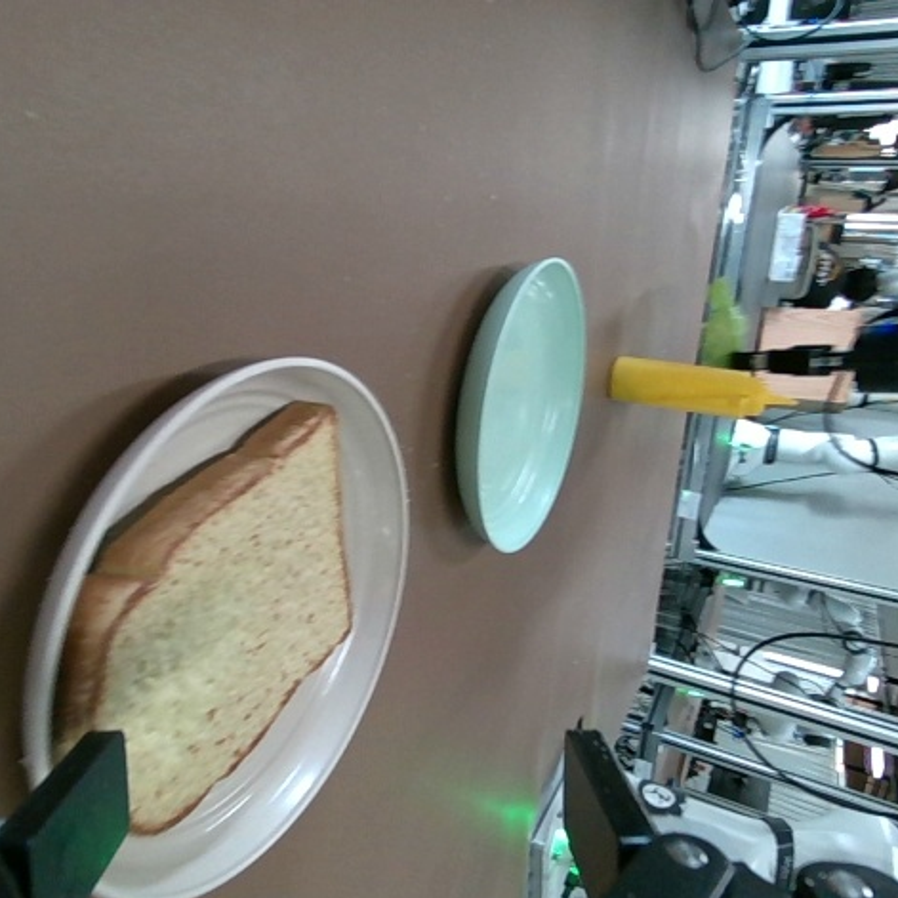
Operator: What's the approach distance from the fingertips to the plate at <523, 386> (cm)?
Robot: around 37.8 cm
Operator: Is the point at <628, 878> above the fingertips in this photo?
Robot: no
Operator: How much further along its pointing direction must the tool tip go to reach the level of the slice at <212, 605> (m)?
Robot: around 0.083 m
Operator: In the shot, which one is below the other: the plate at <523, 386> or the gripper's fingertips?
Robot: the gripper's fingertips
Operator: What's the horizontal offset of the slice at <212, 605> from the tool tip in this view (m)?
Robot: left: 0.051 m
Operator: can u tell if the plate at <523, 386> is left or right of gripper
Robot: right
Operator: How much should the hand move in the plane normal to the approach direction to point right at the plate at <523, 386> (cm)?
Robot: right: 10.2 cm / up: 8.7 cm
